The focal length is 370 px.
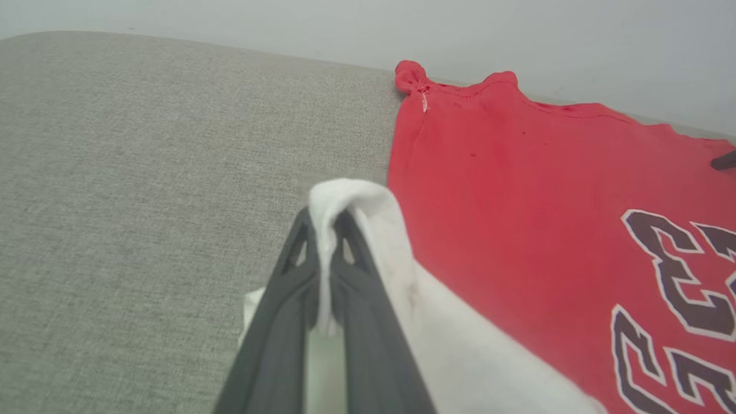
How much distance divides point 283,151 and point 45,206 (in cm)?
12.7

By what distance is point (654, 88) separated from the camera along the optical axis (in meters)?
0.552

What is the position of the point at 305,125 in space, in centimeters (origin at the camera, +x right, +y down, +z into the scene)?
(-4.4, -5.8, 25.5)

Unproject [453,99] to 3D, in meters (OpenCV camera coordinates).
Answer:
(0.073, -0.093, 0.318)

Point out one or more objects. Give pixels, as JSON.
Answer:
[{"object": "sleeve", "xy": [465, 374]}]

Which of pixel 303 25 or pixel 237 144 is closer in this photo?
pixel 237 144

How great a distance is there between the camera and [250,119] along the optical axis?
25.0 cm

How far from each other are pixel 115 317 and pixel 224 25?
0.485 metres

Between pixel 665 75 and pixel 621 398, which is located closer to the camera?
pixel 621 398

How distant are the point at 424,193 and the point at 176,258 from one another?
13.3cm

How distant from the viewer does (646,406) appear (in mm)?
155

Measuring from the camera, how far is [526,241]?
20.3cm

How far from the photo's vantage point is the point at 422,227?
0.198 m

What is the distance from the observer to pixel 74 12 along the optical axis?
1.621ft

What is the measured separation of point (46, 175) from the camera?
0.183 metres

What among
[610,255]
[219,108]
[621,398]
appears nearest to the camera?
[621,398]

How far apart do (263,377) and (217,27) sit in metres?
0.568

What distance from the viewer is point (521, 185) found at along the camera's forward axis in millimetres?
235
